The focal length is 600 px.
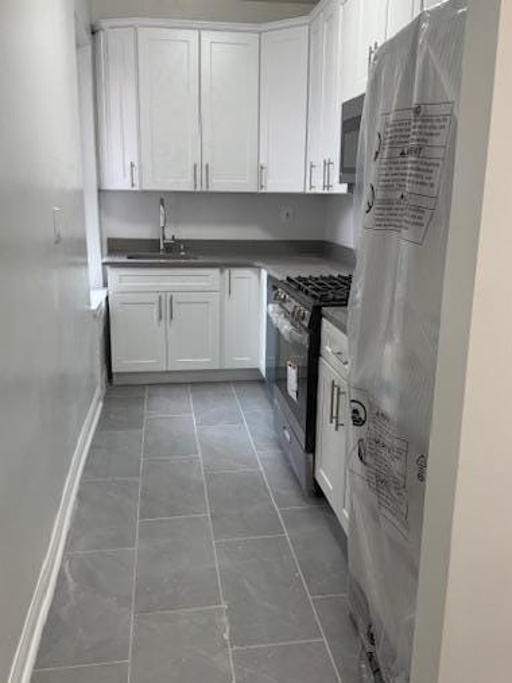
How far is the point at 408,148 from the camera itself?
136 centimetres

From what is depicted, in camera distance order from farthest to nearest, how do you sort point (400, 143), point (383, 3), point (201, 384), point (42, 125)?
point (201, 384) > point (383, 3) > point (42, 125) > point (400, 143)

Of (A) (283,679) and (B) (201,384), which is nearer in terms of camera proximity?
(A) (283,679)

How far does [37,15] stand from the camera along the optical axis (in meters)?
2.18

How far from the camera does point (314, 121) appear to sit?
3.96m

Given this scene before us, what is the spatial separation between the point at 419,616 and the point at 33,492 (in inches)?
49.0

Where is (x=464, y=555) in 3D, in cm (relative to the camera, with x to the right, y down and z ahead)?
(36, 37, 104)

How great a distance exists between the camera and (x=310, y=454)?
2680mm

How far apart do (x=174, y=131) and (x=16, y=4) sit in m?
2.33

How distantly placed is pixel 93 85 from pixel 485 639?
402 centimetres

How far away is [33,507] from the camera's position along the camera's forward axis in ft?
6.20

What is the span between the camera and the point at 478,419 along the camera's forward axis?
0.97 m

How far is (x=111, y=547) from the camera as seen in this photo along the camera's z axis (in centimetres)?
235

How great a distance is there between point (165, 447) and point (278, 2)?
328cm

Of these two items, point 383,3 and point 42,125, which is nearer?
point 42,125

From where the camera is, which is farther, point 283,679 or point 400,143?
point 283,679

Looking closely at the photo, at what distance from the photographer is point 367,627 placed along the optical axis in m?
1.71

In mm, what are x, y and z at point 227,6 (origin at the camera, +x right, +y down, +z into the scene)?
(-208, -2409, 4299)

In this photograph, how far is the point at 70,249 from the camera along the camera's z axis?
281 centimetres

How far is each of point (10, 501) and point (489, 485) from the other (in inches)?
47.8

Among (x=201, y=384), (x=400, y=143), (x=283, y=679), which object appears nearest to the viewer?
(x=400, y=143)

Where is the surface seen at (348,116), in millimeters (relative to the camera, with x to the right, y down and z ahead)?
(417, -1017, 2709)

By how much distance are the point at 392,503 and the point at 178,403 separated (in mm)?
2611
